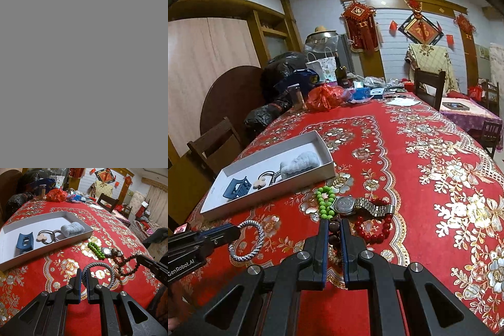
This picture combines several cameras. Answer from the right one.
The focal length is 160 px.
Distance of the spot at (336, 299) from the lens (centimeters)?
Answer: Close to 13.3cm.
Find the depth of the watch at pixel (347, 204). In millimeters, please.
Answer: Maybe 234mm.
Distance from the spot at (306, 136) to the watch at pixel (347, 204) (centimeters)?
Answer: Just about 30.3cm.
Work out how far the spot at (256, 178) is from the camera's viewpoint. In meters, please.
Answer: Somewhere near 0.387m.
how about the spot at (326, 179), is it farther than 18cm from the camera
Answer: Yes
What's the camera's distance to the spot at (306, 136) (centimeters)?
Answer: Roughly 47.3cm.
